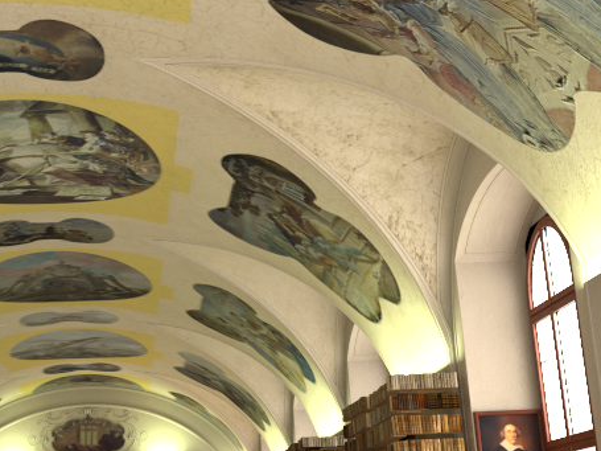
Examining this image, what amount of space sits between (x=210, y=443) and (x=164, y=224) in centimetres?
2114

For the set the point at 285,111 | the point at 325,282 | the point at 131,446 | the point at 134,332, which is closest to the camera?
the point at 285,111

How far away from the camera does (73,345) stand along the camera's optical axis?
3222 cm

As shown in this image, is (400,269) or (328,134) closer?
(328,134)

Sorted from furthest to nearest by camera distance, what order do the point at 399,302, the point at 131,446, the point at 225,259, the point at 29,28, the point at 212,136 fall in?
the point at 131,446, the point at 225,259, the point at 399,302, the point at 212,136, the point at 29,28

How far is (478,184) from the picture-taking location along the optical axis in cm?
1429

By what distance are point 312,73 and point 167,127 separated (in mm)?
3516

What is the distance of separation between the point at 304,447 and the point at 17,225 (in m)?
6.95

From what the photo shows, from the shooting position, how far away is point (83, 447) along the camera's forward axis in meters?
39.1

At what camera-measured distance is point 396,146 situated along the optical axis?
1467 cm

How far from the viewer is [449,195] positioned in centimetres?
1521

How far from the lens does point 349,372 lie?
75.0ft

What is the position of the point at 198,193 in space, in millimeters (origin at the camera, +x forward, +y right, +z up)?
(17864, -1559, 485)

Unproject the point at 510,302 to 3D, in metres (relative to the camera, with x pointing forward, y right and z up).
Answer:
(15.36, 2.67, -0.98)

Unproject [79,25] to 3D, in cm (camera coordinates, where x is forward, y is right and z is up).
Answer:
(1279, -244, 221)

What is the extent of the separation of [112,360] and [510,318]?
21202 mm

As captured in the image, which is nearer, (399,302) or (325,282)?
(399,302)

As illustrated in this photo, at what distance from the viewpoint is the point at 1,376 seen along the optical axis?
112 ft

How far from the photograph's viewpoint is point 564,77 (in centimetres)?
971

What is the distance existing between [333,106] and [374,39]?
9.38 feet

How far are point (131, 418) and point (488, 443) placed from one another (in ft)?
86.3

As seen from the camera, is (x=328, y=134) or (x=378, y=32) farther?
(x=328, y=134)

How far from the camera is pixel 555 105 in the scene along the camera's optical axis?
10094 millimetres
